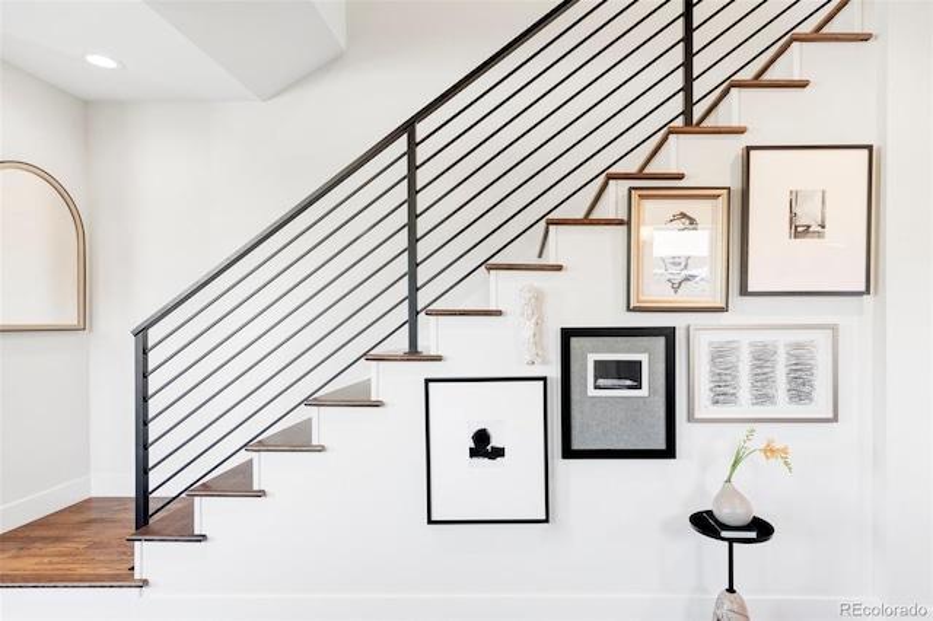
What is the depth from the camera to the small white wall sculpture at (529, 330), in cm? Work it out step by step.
Edges: (530, 284), (530, 365)
Real size across the line of sight ≈ 32.9 cm
Apparent size = 365 − 284 = 81 px
Focal length ≈ 490 px
Depth = focal length × real size / apparent size = 490 × 32.9 / 81 = 199.0 cm
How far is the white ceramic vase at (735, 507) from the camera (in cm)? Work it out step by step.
Edges: (718, 491), (748, 524)
Real size across the line of sight ≈ 16.8 cm
Apparent size = √((748 − 718)² + (524 − 491)²) = 45 px
Depth = focal length × real size / apparent size = 490 × 16.8 / 45 = 182.9 cm
